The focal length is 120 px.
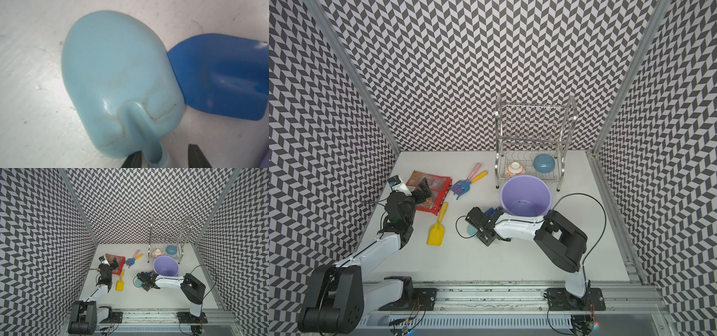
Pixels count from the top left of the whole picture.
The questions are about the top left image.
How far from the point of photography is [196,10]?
8.5 centimetres

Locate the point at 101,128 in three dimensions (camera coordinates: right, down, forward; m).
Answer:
(-0.018, 0.024, 0.076)

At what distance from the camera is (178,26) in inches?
3.40

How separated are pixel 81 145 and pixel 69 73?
0.164 ft

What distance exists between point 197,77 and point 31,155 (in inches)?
4.98

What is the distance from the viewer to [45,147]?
0.318 ft

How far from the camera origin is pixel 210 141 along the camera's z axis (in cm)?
9.5

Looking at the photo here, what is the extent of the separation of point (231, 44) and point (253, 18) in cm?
3.6

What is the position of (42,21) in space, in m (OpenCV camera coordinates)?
(-0.055, -0.037, 0.087)

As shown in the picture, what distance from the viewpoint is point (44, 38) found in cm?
8.8

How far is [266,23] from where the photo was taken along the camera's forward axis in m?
0.085

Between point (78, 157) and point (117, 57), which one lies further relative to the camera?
point (78, 157)

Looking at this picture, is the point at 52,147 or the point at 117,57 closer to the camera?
the point at 117,57

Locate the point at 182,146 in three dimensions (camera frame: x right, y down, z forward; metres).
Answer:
(0.040, 0.048, 0.096)

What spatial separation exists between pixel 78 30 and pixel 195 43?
0.254 ft

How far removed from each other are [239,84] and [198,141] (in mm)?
55

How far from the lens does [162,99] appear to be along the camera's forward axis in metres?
0.075

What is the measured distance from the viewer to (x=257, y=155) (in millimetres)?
98

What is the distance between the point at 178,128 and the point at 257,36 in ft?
0.330

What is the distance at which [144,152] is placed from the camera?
0.259 feet

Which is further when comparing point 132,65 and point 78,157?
point 78,157
